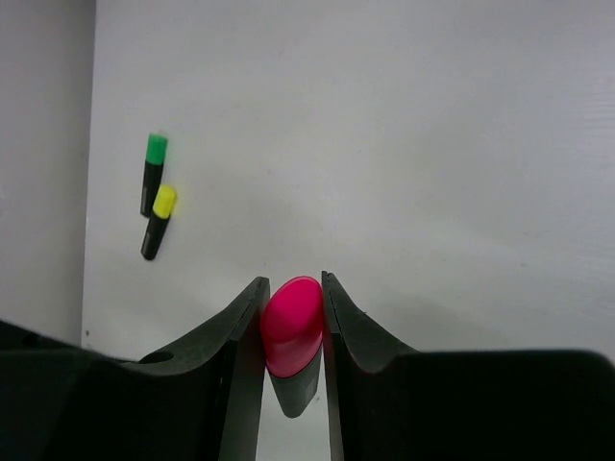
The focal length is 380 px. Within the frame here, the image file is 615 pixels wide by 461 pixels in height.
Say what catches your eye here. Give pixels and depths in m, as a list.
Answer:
- green marker [152,173]: 0.461 m
- yellow marker [159,221]: 0.453 m
- black highlighter [293,321]: 0.124 m

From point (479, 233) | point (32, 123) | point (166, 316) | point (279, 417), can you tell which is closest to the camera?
point (479, 233)

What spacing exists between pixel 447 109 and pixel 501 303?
12.1 cm

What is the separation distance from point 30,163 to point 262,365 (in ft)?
2.27

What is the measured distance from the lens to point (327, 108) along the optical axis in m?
0.30

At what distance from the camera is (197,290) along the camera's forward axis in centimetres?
42.5

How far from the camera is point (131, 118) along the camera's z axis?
524 millimetres

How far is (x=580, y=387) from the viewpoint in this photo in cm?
3.1

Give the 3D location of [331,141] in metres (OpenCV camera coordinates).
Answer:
(0.017, -0.071, 0.296)

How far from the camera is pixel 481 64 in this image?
0.722 feet

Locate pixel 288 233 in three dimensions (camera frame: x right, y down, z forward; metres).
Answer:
(-0.018, 0.001, 0.329)

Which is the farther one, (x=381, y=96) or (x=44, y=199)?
(x=44, y=199)

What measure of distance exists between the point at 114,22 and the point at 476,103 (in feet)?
1.84

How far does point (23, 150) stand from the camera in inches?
24.16

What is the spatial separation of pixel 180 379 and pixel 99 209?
2.124ft

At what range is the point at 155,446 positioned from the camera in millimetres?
49

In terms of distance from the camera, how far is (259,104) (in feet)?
1.14

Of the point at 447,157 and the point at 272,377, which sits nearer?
the point at 272,377
